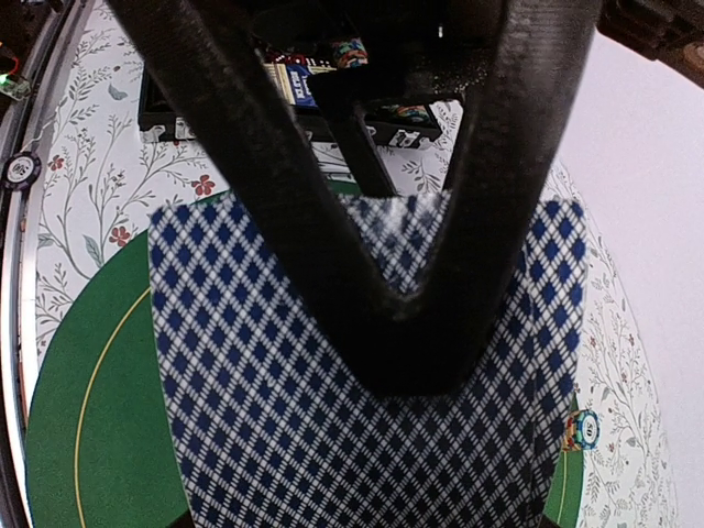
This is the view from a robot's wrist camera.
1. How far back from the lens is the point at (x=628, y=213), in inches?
Roughly 18.5 inches.
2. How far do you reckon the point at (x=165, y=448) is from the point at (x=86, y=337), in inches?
Estimated: 3.4 inches.
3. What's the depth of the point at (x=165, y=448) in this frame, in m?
Around 0.187 metres.
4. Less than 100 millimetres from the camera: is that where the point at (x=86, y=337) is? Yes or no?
no
